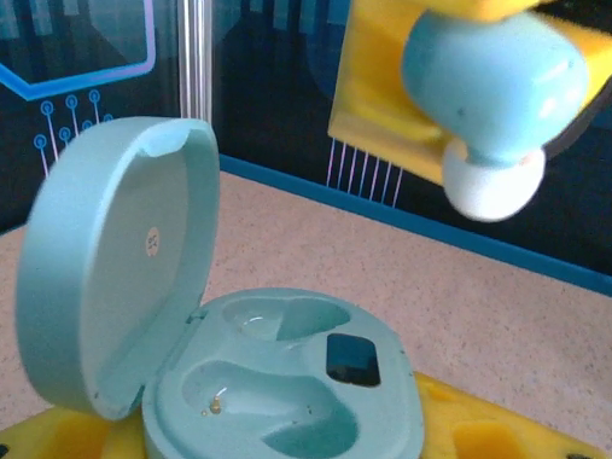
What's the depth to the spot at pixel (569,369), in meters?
That's 0.445 meters.
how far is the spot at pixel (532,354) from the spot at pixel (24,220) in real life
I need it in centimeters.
Best guess: 61.2 centimeters.
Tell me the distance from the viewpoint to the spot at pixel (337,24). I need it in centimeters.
Depth: 63.7 centimeters.
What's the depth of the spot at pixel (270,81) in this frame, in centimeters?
Close to 72.2 centimeters.
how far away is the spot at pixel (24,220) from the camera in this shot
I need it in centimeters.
It's about 58.9 centimeters away.
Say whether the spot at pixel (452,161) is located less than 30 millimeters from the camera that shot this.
no
